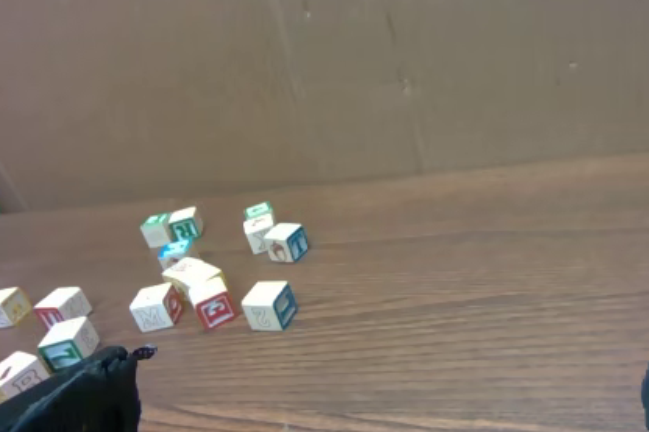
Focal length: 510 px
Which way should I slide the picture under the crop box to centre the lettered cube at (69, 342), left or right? Right.
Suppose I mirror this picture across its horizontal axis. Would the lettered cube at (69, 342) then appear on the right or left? Left.
